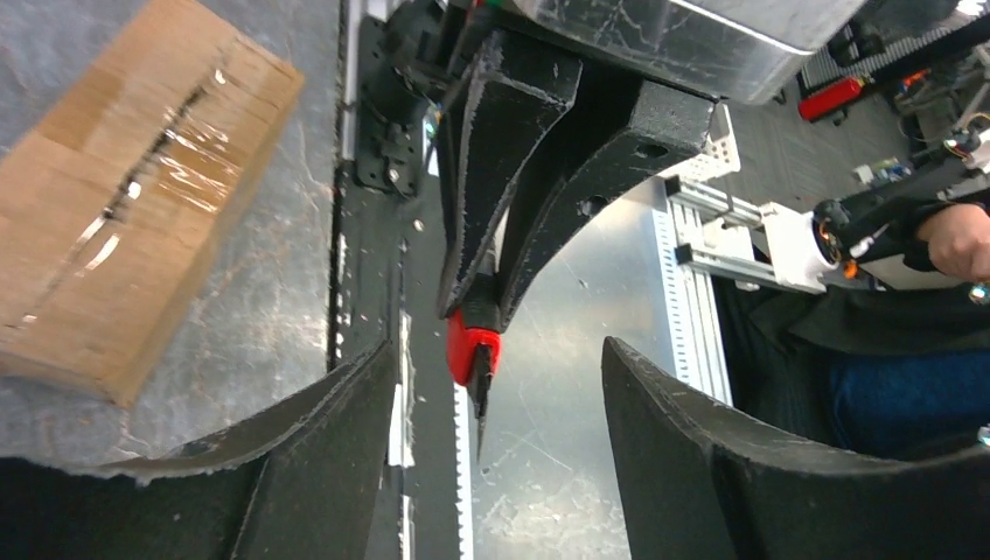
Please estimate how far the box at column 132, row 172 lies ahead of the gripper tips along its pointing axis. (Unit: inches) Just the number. 4.1
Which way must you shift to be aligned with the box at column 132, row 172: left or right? left
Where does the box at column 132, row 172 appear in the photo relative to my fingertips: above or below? above
